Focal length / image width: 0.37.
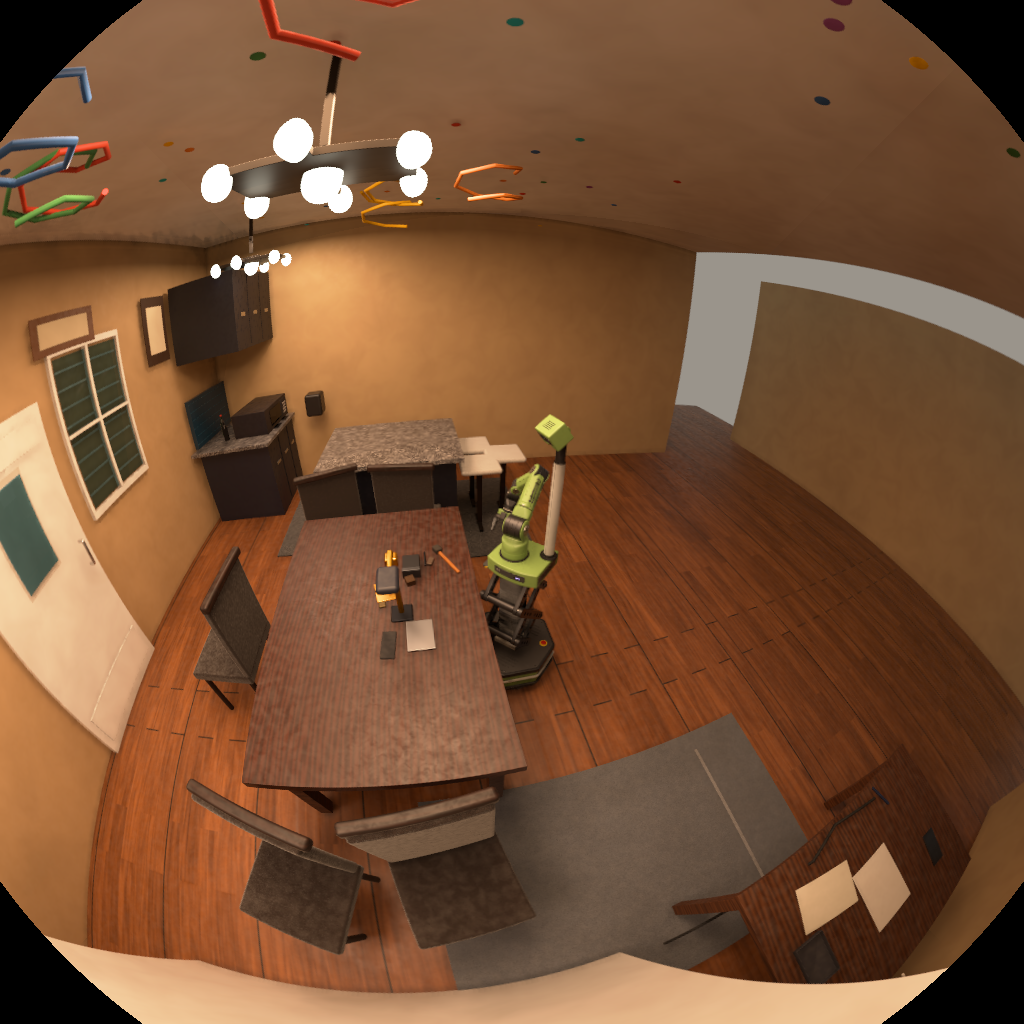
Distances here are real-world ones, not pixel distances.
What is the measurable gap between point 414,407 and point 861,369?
6.302m

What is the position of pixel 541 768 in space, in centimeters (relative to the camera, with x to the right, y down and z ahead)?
(16.3, 141.5, 176.8)

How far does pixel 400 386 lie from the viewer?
4.243 metres

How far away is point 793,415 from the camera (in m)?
5.005

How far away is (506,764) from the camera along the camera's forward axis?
3.795 feet

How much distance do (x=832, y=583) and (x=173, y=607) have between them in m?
6.553

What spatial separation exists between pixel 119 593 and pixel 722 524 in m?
5.894

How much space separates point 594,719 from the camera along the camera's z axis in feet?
6.694

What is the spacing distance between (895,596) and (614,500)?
3853 mm

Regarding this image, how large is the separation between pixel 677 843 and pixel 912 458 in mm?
5288

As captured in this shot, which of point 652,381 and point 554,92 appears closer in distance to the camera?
point 554,92

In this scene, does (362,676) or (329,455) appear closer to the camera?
(362,676)

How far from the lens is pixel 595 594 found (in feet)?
9.806

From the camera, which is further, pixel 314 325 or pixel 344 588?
pixel 314 325

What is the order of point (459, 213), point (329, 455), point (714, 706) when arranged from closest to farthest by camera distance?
point (714, 706) → point (329, 455) → point (459, 213)

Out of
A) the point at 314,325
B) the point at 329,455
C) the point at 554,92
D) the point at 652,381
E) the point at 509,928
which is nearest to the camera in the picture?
the point at 554,92

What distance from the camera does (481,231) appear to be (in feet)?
11.352

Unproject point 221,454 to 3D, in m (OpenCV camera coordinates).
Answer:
(-3.058, -0.605, 3.163)

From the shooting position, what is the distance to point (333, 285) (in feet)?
11.121

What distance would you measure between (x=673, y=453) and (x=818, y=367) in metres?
2.929

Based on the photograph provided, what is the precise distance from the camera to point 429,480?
8.605 feet

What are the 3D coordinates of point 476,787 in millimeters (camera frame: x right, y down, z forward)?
(-189, 1469, 1655)

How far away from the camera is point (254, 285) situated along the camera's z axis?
2775mm
